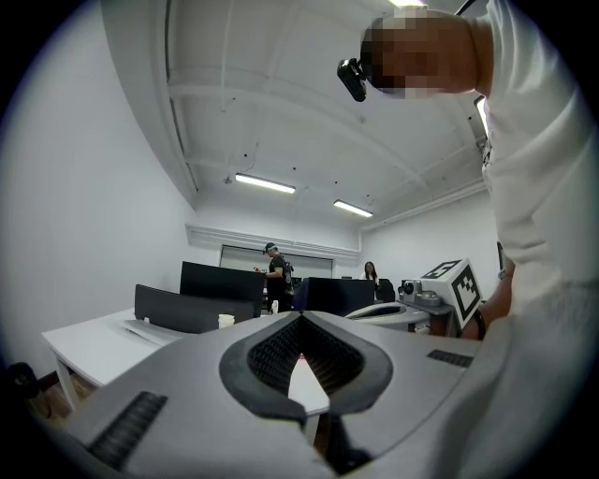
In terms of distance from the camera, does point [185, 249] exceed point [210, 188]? No.
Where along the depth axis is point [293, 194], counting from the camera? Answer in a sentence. Its depth is about 3.95 meters.
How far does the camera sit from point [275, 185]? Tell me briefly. Maybe 2.73 meters.
